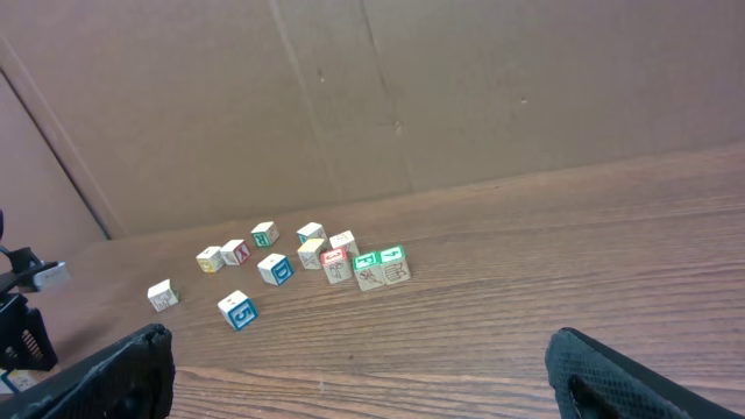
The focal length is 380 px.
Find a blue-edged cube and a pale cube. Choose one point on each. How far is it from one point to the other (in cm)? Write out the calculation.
Blue-edged cube: pixel (236, 307), depth ~ 44.0 cm
Pale cube: pixel (334, 260), depth ~ 46.6 cm
Offset across the image ~ 12.4 cm
Depth offset = 46.6 - 44.0 = 2.6 cm
Distance = sqrt(offset across the image**2 + depth offset**2) = sqrt(12.4**2 + 2.6**2) = 12.7 cm
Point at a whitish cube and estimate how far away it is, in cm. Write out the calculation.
Position in the image: (368, 272)
Edge pixels: (364, 255), (373, 288)
Apparent size = sqrt((373 - 364)**2 + (288 - 255)**2) = 34 px
Actual size ~ 3.9 cm
Depth = focal length * actual size / apparent size = 380 * 3.9 / 34 = 43.6 cm
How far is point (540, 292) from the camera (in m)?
0.354
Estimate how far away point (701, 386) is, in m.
0.240
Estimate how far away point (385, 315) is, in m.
0.390
